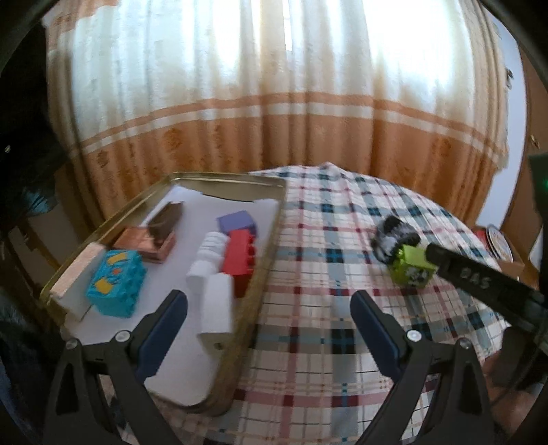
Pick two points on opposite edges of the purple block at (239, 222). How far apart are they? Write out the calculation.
Actual size ~ 4.9 cm
Edge pixels: (216, 220), (256, 224)
Size in pixels = sqrt((256 - 216)**2 + (224 - 220)**2) = 40 px
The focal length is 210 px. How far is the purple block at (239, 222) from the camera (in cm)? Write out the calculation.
Depth = focal length * actual size / size in pixels = 210 * 4.9 / 40 = 25.7 cm
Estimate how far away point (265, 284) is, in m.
0.194
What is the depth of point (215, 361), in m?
0.129
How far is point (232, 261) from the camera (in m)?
0.177
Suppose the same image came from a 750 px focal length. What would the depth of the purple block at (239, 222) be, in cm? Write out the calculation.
Depth = focal length * actual size / size in pixels = 750 * 4.9 / 40 = 91.9 cm
